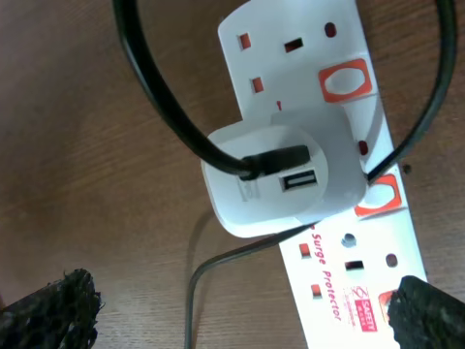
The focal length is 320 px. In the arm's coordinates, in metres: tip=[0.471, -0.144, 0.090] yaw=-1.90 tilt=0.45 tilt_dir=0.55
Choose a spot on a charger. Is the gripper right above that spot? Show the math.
Charger: pixel (275, 203)
Going straight down, the gripper lands at: (296, 224)
Gap right in the picture ≈ -0.001 m
Gap up in the picture ≈ 0.019 m
Picture right, in the arm's axes = (cos(yaw), sin(yaw)) = (cos(-1.90), sin(-1.90)) = (-0.323, -0.946)
Picture up, in the arm's axes = (-sin(yaw), cos(yaw)) = (0.946, -0.323)
Move = gap right × picture right + gap up × picture up = -0.001 × (-0.323, -0.946) + 0.019 × (0.946, -0.323) = (0.018, -0.005) m
Target = tip + move = (0.471, -0.144) + (0.018, -0.005) = (0.489, -0.149) m
Distance to move = √(0.018² + (-0.005)²) = 0.019 m
Lined up (within 0.02 m)? 0.019 < 0.02, so yes
